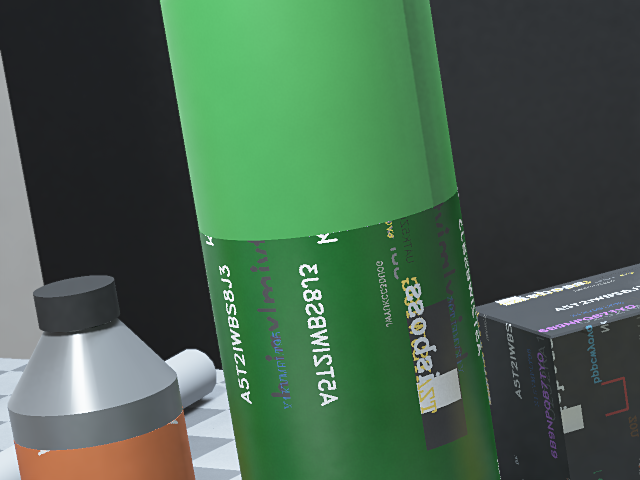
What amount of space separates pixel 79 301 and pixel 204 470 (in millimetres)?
230

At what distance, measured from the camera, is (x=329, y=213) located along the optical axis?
2.560 feet

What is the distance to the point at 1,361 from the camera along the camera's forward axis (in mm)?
1358

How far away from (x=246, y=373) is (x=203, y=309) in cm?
82.4

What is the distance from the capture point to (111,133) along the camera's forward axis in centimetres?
164.1

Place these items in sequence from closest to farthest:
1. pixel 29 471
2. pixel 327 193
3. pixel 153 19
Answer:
pixel 327 193 < pixel 29 471 < pixel 153 19

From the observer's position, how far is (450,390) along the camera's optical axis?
0.806 meters

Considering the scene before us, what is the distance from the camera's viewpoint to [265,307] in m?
0.794

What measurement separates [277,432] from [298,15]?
0.139m

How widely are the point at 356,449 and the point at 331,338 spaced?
0.038 metres

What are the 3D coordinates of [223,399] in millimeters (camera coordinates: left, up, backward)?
(47, -78, -1204)

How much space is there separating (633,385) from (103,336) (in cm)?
20.3

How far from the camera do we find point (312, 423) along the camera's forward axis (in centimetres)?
79.7

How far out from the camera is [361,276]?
0.785m

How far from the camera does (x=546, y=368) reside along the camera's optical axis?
3.011ft

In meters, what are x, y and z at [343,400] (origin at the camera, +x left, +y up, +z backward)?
(-0.008, -0.052, -0.793)

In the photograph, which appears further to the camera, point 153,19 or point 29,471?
point 153,19

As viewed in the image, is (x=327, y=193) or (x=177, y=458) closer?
(x=327, y=193)

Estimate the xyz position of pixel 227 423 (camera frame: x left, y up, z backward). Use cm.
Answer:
(4.4, -8.7, -116.1)

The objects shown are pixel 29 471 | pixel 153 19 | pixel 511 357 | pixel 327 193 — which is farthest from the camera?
pixel 153 19

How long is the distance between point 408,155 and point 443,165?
0.067ft

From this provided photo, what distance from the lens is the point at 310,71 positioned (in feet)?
2.530

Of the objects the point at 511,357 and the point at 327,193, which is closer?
the point at 327,193
